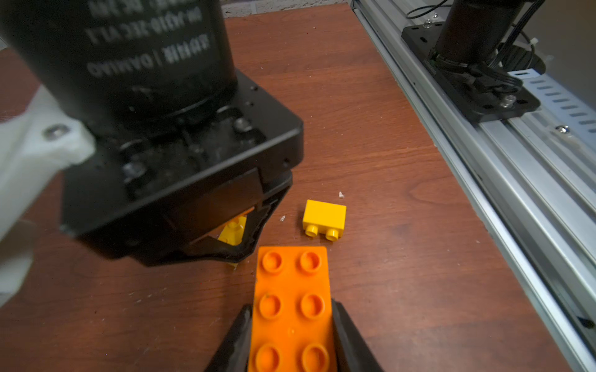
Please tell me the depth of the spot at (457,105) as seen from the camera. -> Somewhere near 23.0 centimetres.
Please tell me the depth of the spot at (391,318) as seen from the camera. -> Somewhere near 13.7 centimetres.
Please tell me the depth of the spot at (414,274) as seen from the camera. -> Somewhere near 14.9 centimetres.
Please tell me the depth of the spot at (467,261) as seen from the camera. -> Somewhere near 15.1 centimetres.
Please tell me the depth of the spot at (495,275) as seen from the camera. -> Somewhere near 14.5 centimetres.
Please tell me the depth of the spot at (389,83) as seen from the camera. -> Somewhere near 26.0 centimetres.
